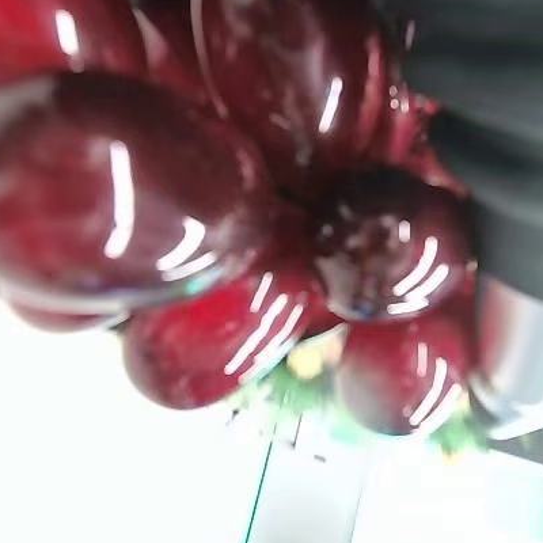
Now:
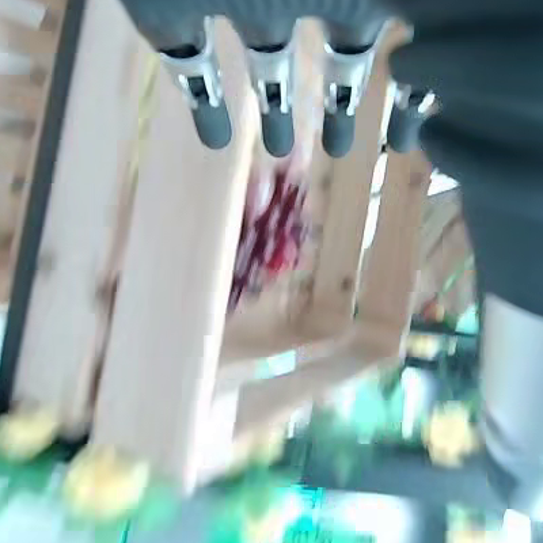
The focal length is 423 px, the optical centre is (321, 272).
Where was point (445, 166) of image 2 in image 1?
on the gripper
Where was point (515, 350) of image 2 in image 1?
on the gripper
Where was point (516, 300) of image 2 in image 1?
on the gripper
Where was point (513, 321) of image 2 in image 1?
on the gripper
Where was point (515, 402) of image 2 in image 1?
on the gripper
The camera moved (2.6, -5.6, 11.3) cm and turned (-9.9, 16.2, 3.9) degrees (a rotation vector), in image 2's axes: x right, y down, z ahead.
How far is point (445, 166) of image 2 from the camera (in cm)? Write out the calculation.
Match in image 1: it moves with the camera, so can't triangulate
Depth: about 6.4 cm
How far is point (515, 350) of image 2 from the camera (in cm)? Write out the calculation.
Match in image 1: it moves with the camera, so can't triangulate
Depth: about 7.6 cm
